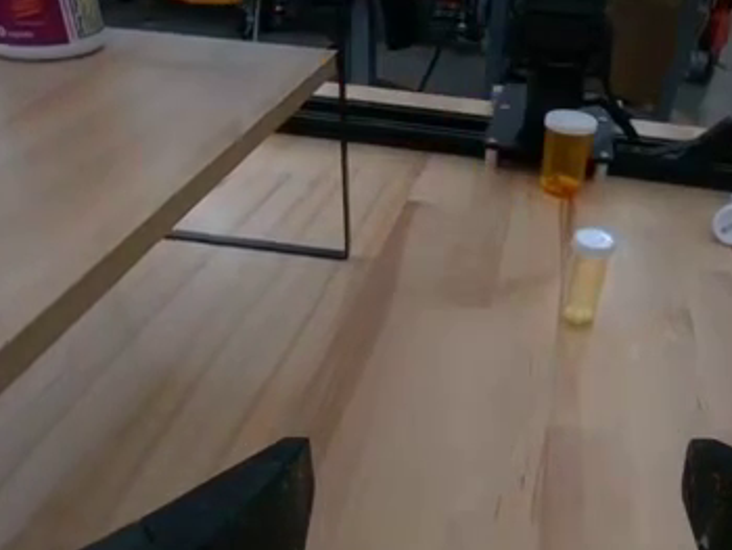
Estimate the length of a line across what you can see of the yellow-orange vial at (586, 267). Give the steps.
Physical size ≈ 6.8 cm
Endpoints: (569, 323), (598, 229)
Size in pixels = √((598 − 569)² + (323 − 229)²) = 98 px
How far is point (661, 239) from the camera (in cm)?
57.6
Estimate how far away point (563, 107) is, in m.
0.650
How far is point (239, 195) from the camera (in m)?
0.586
